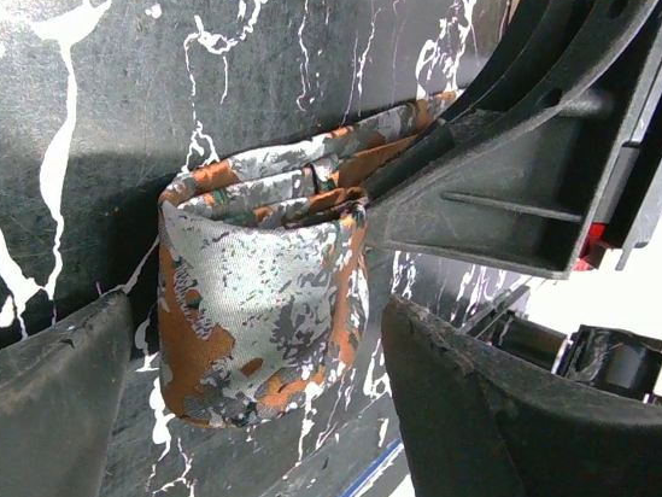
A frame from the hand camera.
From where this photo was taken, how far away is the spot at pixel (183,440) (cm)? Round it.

19cm

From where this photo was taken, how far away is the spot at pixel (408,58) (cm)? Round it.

24cm

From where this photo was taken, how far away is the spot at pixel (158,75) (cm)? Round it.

13cm

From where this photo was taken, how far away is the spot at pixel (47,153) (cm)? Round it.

11cm

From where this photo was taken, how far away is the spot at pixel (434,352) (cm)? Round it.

11cm

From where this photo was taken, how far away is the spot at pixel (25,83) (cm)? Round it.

10cm

